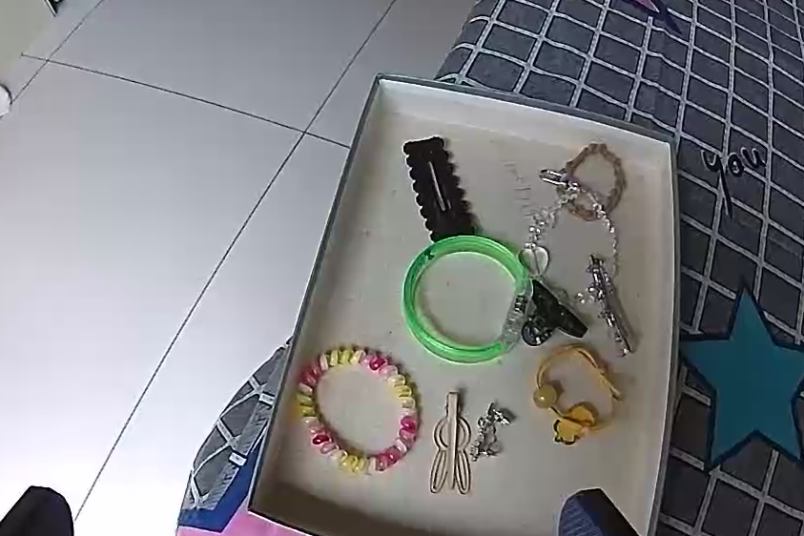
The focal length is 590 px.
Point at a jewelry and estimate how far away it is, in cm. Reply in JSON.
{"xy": [306, 397], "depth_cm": 33.0}
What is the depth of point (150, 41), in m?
1.247
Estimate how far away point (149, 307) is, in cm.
101.1
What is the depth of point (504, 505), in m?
0.300
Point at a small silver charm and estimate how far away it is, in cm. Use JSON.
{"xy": [603, 289], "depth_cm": 33.1}
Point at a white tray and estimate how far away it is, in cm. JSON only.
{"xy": [497, 530], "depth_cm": 29.7}
